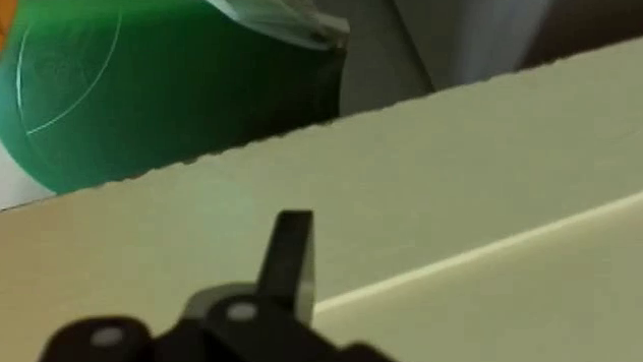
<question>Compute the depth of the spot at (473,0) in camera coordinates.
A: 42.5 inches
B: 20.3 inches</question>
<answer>B: 20.3 inches</answer>
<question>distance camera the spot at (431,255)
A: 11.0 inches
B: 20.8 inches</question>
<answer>A: 11.0 inches</answer>
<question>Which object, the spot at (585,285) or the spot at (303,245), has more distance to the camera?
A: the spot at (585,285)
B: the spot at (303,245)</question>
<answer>A: the spot at (585,285)</answer>
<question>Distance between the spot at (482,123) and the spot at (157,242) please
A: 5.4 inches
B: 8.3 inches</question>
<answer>A: 5.4 inches</answer>
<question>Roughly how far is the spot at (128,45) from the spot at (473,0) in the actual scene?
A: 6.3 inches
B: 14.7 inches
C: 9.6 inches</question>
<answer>C: 9.6 inches</answer>
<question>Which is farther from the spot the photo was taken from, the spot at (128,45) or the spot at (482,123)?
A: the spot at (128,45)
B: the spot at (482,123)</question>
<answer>A: the spot at (128,45)</answer>
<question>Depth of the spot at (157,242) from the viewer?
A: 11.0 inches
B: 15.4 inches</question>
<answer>A: 11.0 inches</answer>
